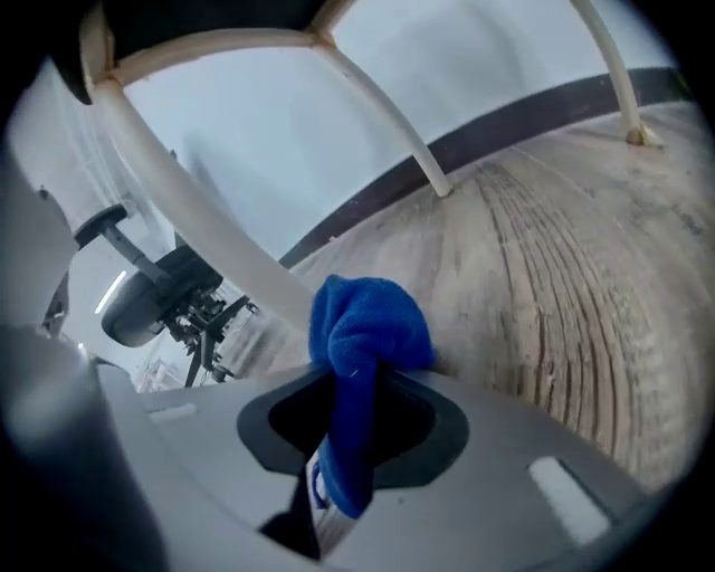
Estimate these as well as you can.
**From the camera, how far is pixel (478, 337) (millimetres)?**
97 millimetres

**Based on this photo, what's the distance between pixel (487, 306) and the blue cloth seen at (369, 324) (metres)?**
0.090 metres

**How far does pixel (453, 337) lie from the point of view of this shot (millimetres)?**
111 millimetres

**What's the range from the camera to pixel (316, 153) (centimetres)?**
42.8 centimetres

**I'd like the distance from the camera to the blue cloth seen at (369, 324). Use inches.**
3.8 inches

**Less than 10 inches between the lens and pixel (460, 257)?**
Yes

